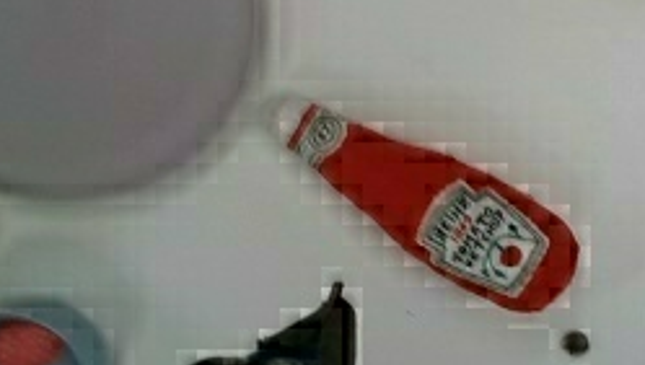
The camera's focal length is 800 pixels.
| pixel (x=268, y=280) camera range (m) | 0.519 |
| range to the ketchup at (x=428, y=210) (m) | 0.484 |
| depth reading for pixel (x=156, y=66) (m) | 0.483 |
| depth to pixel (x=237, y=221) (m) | 0.524 |
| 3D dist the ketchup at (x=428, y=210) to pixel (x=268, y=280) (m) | 0.115 |
